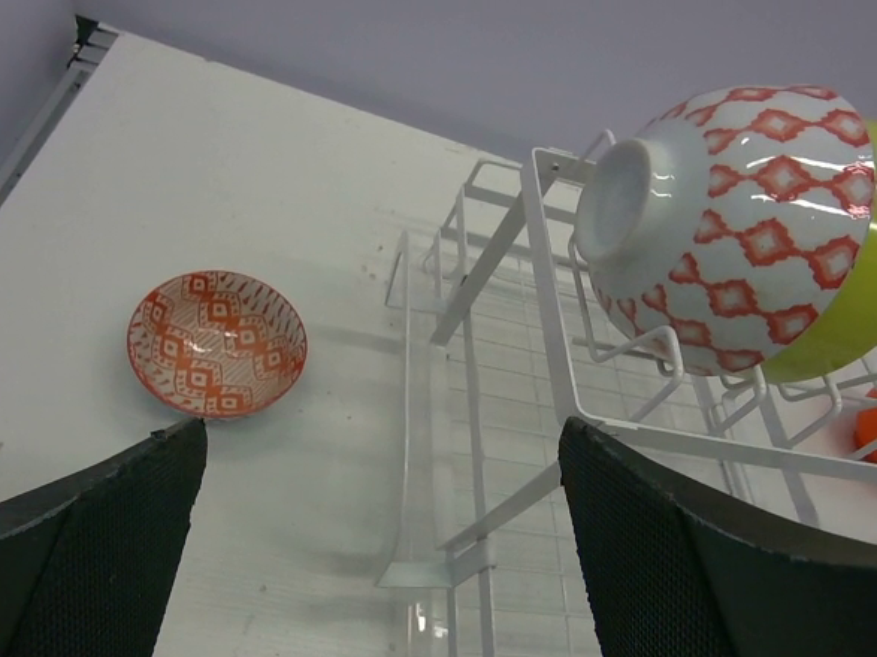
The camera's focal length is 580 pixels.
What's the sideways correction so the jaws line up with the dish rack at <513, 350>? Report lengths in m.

0.108m right

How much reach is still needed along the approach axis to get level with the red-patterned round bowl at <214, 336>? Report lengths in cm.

around 23.0cm

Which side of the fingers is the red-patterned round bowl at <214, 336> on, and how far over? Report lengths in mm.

138mm left

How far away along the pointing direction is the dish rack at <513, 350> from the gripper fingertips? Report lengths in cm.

around 29.1cm

